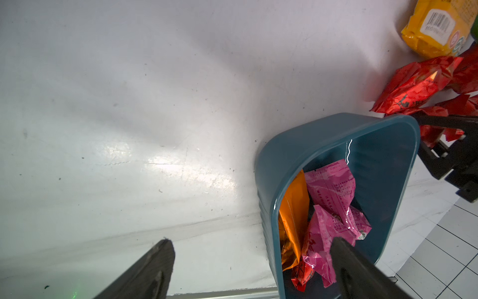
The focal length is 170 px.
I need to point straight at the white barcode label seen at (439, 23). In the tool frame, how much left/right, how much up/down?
It's 0.186 metres right and 0.117 metres up.
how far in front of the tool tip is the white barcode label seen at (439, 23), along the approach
About 0.129 metres along the axis.
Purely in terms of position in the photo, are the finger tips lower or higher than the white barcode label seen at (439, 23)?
The finger tips are lower in the photo.
